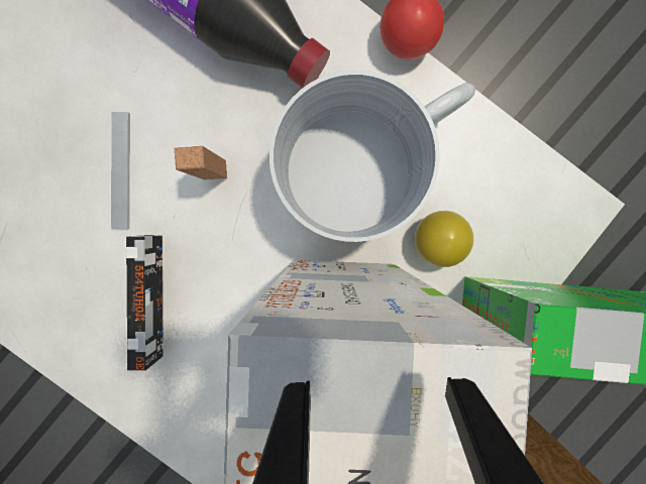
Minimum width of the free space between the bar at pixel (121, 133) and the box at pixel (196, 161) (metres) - 0.055 m
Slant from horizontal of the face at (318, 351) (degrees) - 0°
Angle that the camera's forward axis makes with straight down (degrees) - 3°
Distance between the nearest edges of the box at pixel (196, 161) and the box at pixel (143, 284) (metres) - 0.052 m
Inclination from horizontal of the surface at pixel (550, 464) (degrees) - 90°
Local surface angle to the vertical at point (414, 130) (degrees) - 1°
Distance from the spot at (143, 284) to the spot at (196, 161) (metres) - 0.095 m
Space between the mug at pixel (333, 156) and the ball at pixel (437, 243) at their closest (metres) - 0.016 m
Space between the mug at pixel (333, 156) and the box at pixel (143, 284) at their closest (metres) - 0.099 m
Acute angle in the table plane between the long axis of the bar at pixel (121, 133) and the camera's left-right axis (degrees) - 88°
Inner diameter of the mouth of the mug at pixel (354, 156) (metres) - 0.091 m
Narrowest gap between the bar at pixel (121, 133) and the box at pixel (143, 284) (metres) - 0.013 m
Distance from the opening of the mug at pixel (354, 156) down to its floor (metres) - 0.069 m
